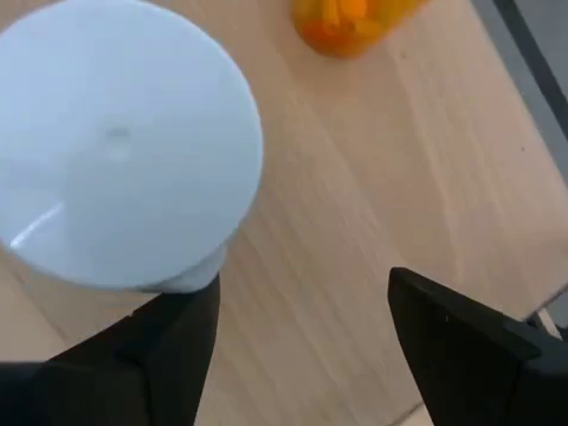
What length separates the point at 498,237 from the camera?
161 millimetres

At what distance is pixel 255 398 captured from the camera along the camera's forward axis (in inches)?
5.54

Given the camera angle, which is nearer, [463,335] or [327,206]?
[463,335]

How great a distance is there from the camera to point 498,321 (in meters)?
0.073

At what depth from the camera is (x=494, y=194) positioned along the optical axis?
160 millimetres

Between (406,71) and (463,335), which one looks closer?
(463,335)

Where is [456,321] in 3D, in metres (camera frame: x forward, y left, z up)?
(0.075, -0.033, -0.021)

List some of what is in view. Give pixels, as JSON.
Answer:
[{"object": "white-capped bluish-white bottle", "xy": [110, 135]}]

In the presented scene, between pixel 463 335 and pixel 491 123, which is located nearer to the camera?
pixel 463 335

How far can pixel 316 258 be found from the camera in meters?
0.145

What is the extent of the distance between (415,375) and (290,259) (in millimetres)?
62

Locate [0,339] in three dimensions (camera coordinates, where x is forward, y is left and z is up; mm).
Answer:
(122, 93, -41)

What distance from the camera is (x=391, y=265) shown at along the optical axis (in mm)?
151

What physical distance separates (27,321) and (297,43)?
13.4cm

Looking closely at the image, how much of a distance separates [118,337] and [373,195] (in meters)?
0.109

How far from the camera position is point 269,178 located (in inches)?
5.51

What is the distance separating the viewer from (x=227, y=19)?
0.446ft

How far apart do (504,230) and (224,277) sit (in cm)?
11.7
